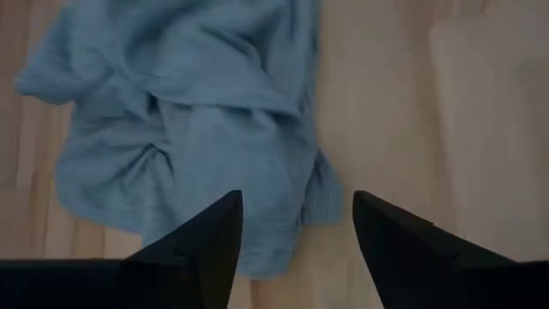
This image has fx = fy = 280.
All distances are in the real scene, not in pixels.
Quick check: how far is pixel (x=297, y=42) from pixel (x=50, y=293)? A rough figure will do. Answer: The distance is about 21 centimetres.
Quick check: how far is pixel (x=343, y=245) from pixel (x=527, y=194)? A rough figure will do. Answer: The distance is about 12 centimetres.
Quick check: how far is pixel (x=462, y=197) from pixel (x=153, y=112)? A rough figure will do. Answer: The distance is about 24 centimetres.
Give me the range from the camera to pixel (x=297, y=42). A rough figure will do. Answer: Approximately 22 centimetres.
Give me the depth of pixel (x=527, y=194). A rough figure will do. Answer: It's about 17 centimetres away.
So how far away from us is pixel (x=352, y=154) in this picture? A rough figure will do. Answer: It's roughly 20 centimetres from the lens.
